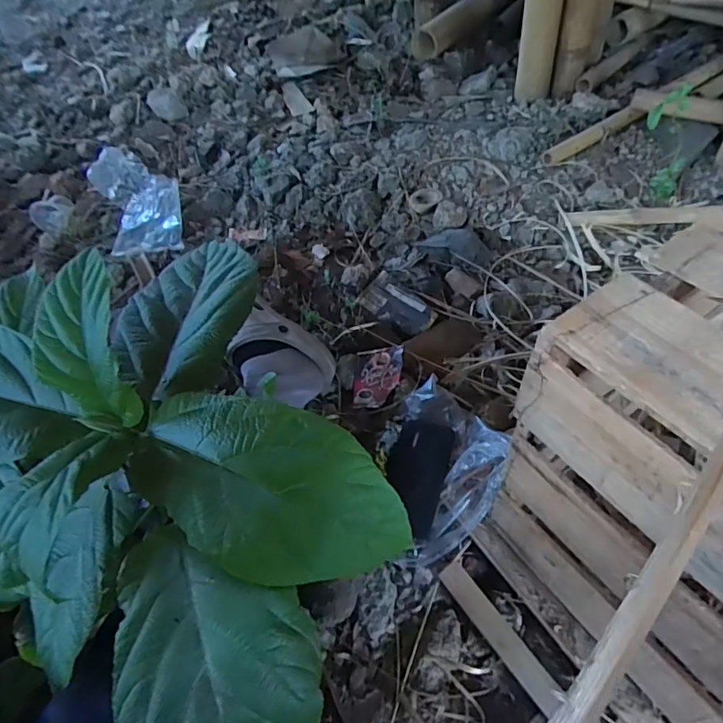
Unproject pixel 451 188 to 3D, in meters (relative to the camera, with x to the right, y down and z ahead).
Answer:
(0.194, -0.373, 1.050)

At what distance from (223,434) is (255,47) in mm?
1494

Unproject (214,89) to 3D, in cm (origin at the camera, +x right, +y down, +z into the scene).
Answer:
(-39.1, -72.4, 129.7)

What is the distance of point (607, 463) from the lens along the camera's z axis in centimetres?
36.7

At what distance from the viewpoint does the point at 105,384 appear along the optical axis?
314 mm

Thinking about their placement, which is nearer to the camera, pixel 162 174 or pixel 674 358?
pixel 674 358

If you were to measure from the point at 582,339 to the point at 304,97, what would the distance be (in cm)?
118.1

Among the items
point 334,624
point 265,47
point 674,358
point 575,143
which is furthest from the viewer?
point 265,47

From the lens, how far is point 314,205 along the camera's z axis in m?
1.023

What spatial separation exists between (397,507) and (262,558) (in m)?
0.108

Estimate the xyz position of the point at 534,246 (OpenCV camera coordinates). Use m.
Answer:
(0.342, -0.226, 0.963)

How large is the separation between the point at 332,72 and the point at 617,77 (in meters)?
0.729

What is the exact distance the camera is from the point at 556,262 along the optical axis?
935 mm

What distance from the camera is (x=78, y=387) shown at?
326 mm

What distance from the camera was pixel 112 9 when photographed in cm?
161.5

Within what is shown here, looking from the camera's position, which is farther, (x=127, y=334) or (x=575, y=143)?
(x=575, y=143)

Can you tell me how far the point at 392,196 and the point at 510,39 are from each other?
2.361 ft

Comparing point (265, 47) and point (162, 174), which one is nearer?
point (162, 174)

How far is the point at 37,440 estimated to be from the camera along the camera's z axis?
13.60 inches

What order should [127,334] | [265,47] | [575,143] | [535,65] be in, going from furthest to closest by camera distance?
[265,47] > [535,65] > [575,143] > [127,334]

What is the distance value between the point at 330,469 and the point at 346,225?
750mm

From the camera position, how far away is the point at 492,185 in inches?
41.10

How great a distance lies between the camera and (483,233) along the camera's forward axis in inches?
38.83
